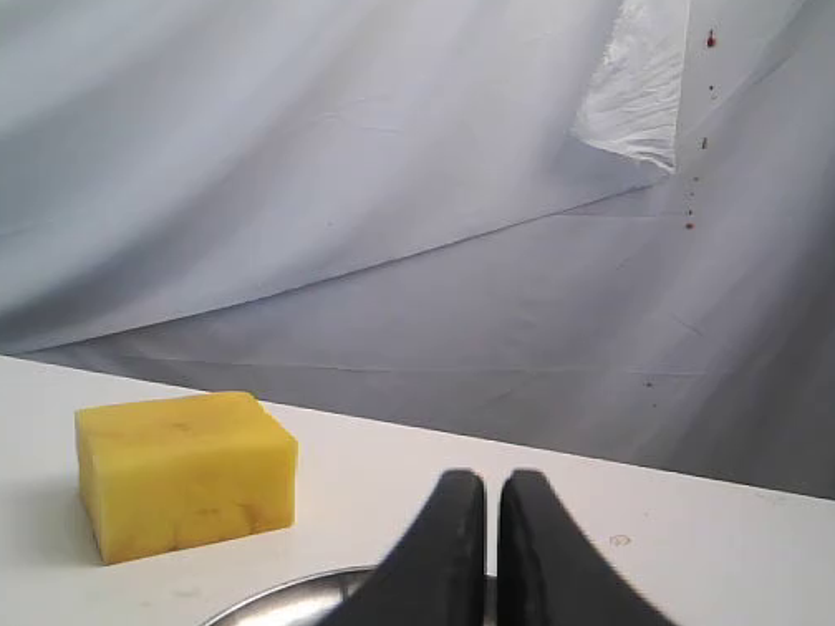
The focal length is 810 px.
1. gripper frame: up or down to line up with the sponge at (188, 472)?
It's down in the gripper's frame.
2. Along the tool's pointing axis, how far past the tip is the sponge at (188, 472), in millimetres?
Approx. 349 mm.
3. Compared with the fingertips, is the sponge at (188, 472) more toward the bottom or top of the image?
The sponge at (188, 472) is closer to the top edge than the fingertips.
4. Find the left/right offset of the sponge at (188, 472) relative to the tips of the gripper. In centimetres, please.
Best guess: 18.0 cm left.
